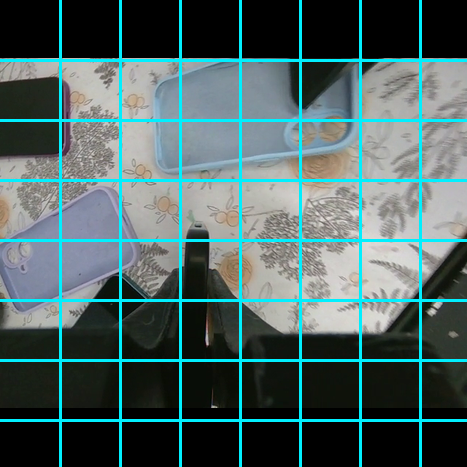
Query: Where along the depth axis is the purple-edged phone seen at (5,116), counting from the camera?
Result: The camera is 299 mm from the purple-edged phone seen at (5,116).
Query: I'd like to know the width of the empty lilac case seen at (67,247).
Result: My estimate is 77 mm.
